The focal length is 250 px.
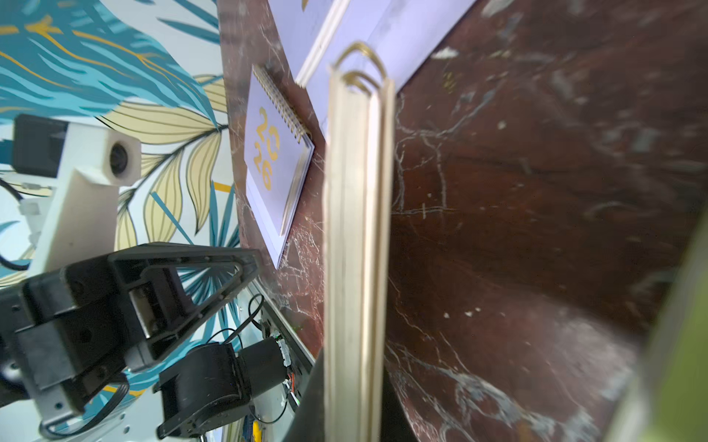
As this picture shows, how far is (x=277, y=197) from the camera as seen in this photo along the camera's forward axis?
0.302 meters

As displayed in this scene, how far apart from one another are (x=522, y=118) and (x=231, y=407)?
14.77 inches

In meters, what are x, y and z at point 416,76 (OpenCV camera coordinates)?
(0.040, -0.076, 0.144)

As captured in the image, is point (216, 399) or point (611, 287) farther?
point (216, 399)

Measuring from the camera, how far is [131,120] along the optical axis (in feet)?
1.464

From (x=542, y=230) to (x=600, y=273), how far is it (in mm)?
23

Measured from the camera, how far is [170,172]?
1.638 ft

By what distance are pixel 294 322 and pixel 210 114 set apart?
0.431 metres

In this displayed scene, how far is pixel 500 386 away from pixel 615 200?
10.0 cm

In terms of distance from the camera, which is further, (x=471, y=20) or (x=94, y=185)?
(x=94, y=185)

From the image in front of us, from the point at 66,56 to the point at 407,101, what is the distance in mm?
554

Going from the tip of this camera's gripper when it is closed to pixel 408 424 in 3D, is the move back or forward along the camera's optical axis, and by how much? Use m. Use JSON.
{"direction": "back", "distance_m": 0.035}

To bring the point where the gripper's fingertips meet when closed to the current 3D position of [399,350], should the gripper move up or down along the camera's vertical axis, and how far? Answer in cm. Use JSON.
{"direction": "down", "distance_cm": 4.4}

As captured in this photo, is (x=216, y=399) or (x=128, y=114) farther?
(x=128, y=114)

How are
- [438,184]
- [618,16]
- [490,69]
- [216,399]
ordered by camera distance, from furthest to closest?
[216,399] > [438,184] > [490,69] > [618,16]

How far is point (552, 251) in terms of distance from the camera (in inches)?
4.13

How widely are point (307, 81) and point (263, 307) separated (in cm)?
36.4

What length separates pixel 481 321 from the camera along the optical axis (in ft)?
0.441

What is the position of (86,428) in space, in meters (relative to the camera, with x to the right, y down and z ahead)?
(-0.282, 0.213, 0.268)

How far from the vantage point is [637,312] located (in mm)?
88

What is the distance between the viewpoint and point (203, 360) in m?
0.309

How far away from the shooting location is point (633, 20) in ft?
0.260

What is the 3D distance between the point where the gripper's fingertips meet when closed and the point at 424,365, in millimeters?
103

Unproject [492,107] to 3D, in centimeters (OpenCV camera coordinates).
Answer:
(6.7, -4.8, 11.5)

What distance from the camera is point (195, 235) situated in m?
0.555

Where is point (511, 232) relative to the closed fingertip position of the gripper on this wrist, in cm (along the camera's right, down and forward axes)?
(7.6, -4.4, 2.1)

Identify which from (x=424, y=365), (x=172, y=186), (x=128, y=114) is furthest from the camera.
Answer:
(x=172, y=186)
